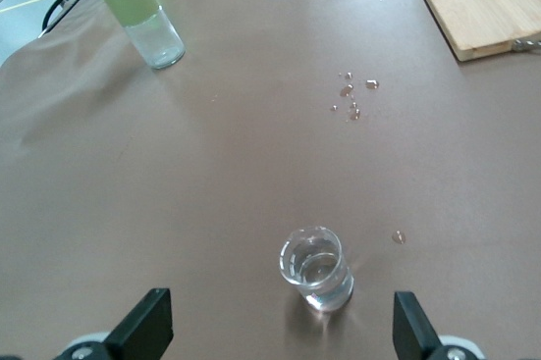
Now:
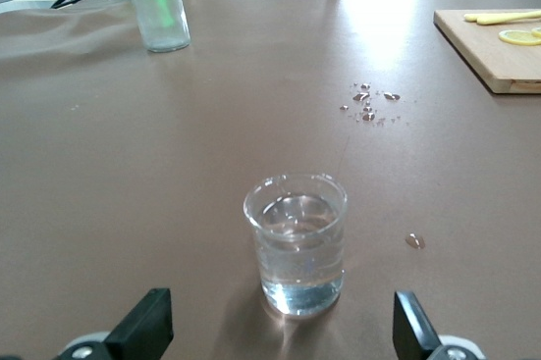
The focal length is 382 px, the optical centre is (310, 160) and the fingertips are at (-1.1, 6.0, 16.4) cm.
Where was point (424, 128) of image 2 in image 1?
[402, 118]
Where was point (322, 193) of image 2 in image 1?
[325, 236]
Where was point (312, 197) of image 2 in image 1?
[319, 237]
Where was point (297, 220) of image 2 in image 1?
[313, 256]
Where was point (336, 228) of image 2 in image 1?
[338, 264]
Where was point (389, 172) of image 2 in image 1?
[376, 173]
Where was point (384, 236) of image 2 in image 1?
[376, 236]
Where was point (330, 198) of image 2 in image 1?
[331, 238]
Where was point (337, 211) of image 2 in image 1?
[338, 247]
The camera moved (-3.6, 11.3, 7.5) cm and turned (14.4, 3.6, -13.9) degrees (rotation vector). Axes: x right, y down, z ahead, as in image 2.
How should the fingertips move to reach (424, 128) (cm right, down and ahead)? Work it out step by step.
In image 1: (402, 118)
Lens distortion: small
Corrected for the turn = (402, 118) rotated by (-14.4, -3.6, 13.9) degrees = (374, 234)
Disparity in y = 234 − 128 = 106 px
Pixels from centre = 234 − 160 = 74 px
Depth = (focal length × move down − pixels from centre × move ahead) ÷ disparity = (382 × 11.3 − 74 × 7.5) ÷ 106 = (4316.6 − 555) ÷ 106 = 3761.6 ÷ 106 = 35.5 cm
Right of the camera = (x − centre x) × depth ÷ focal length = (424 − 310) × 35.5 ÷ 382 = 10.6 cm
Down from the camera = (y − centre y) × depth ÷ focal length = (128 − 160) × 35.5 ÷ 382 = -3.0 cm
Offset = (right, down, depth) − fingertips = (10.6, -3.0, 35.5) − (-1.1, 6.0, 16.4) = (11.7, -9.0, 19.1) cm
Between the fingers? no
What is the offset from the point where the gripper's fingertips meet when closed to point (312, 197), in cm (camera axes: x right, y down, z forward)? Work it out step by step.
In image 1: (319, 237)
Lens distortion: small
Corrected for the turn = (319, 237) rotated by (-14.4, -3.6, 13.9) degrees = (262, 341)
Disparity in y = 341 − 197 = 144 px
Pixels from centre = 341 − 160 = 181 px
Depth = (focal length × move down − pixels from centre × move ahead) ÷ disparity = (382 × 11.3 − 181 × 7.5) ÷ 144 = (4316.6 − 1357.5) ÷ 144 = 2959.1 ÷ 144 = 20.5 cm
Right of the camera = (x − centre x) × depth ÷ focal length = (312 − 310) × 20.5 ÷ 382 = 0.1 cm
Down from the camera = (y − centre y) × depth ÷ focal length = (197 − 160) × 20.5 ÷ 382 = 2.0 cm
Offset = (right, down, depth) − fingertips = (0.1, 2.0, 20.5) − (-1.1, 6.0, 16.4) = (1.2, -4.0, 4.1) cm
Between the fingers? no
